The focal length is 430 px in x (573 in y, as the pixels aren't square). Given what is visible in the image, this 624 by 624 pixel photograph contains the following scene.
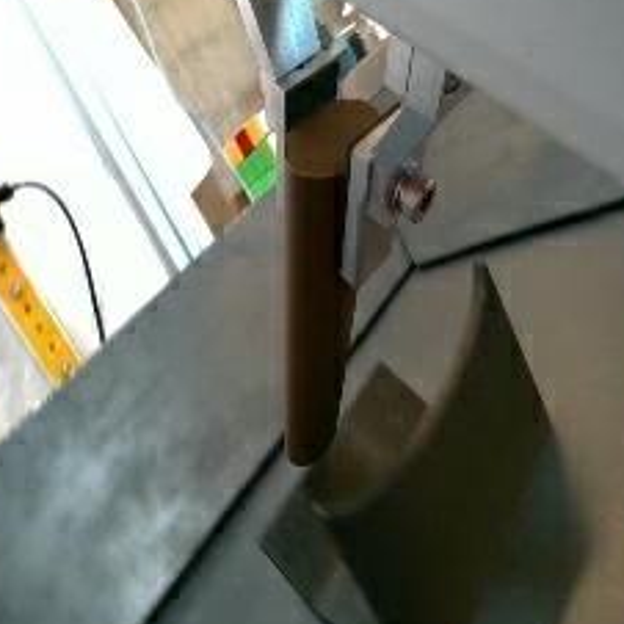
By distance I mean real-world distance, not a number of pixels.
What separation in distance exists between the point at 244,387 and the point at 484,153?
289 mm

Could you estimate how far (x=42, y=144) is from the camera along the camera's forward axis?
51.2 cm

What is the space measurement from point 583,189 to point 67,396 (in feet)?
1.551

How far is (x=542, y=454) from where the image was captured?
21.0 cm

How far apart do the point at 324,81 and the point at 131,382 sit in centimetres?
35.5

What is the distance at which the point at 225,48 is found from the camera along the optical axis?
123.55 inches

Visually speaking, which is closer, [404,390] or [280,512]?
[280,512]

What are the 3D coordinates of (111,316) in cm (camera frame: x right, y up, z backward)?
(-25.3, -0.4, -53.9)

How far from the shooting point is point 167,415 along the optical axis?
0.399 meters

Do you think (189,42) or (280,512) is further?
(189,42)

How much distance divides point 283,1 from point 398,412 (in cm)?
20.7

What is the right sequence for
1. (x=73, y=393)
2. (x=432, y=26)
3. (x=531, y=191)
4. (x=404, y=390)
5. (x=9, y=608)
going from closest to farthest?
1. (x=432, y=26)
2. (x=404, y=390)
3. (x=9, y=608)
4. (x=531, y=191)
5. (x=73, y=393)

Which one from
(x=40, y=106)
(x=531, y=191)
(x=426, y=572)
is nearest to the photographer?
(x=426, y=572)

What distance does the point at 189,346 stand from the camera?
440 millimetres

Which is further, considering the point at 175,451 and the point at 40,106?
the point at 40,106

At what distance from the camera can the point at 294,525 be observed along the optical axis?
241 mm

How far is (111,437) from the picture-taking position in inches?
15.28

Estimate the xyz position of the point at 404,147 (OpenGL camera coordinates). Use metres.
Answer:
(0.023, 0.031, -0.107)

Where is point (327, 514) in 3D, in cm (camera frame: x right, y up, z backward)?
(0.5, -5.1, -14.6)

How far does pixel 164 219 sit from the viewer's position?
0.559m

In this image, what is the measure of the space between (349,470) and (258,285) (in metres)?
0.255

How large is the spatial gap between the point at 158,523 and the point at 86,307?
270 millimetres

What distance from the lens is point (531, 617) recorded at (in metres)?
0.162
